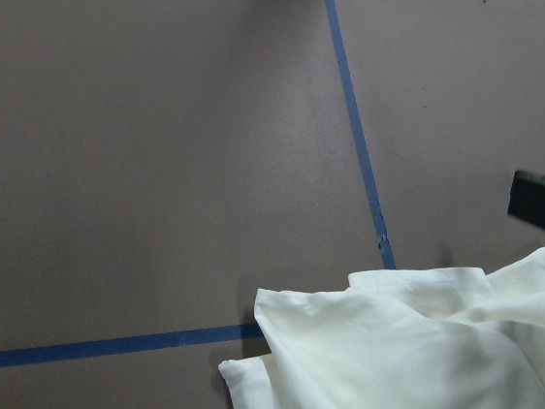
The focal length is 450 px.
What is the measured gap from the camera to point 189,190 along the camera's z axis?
35.4cm

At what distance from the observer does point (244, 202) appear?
36.0cm

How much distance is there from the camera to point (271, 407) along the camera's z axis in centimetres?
30.1

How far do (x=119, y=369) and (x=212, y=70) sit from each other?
0.836 ft

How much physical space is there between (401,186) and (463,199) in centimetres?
6.0

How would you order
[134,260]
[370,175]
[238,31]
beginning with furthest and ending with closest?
[238,31], [370,175], [134,260]

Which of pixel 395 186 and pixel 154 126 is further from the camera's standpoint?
pixel 395 186

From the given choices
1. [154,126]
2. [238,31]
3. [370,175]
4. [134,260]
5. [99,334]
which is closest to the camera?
[99,334]

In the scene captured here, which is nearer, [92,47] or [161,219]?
[161,219]

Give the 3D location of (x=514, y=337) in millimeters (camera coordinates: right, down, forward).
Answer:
(192, 106, 357)

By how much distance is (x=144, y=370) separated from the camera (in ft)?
0.99

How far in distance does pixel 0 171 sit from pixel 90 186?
0.211ft

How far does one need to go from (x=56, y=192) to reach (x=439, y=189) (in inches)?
12.53

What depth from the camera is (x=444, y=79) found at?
456 mm

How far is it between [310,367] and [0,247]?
0.23 meters

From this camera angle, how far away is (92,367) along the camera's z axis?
0.968ft

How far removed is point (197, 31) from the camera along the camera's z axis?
41.2 cm

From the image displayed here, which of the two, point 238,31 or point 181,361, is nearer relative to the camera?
point 181,361

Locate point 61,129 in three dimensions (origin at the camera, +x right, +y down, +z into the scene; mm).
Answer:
(-164, -59, 351)

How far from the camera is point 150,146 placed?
0.36m

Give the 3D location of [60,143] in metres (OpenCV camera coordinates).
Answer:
(-0.163, -0.047, 0.346)

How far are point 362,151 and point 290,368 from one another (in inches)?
7.82

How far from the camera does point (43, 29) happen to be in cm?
37.9
